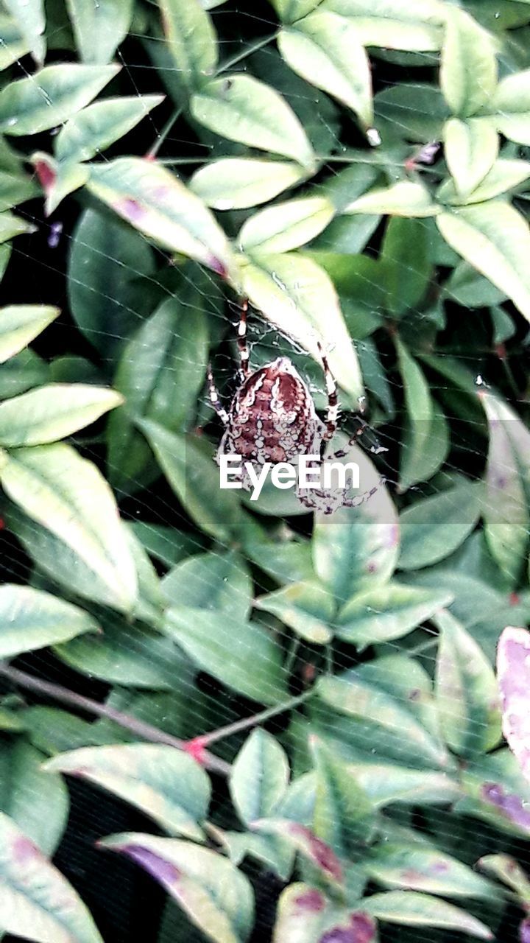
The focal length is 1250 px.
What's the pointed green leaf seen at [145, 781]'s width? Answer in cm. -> 0.9
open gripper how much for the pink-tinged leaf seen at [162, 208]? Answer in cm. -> 0.8
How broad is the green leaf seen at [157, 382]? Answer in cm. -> 1.2
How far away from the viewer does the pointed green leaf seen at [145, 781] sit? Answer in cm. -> 16.7
